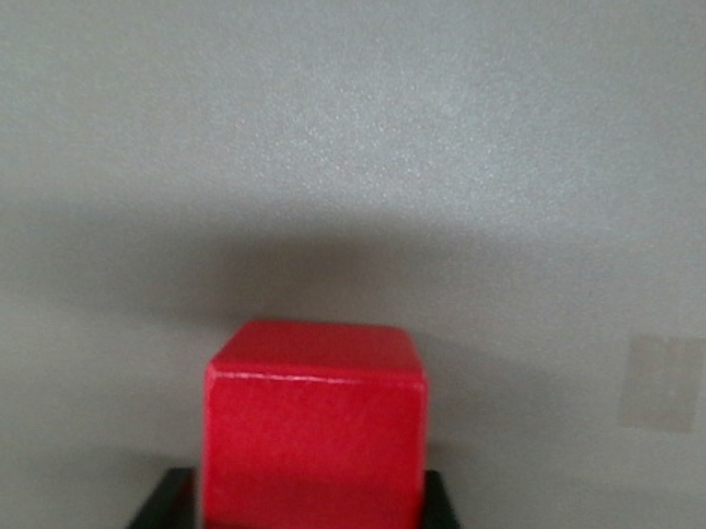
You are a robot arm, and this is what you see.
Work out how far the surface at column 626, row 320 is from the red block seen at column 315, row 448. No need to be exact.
10 cm
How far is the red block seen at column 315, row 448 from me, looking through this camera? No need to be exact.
13 cm
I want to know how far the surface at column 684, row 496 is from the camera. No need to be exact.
18 cm
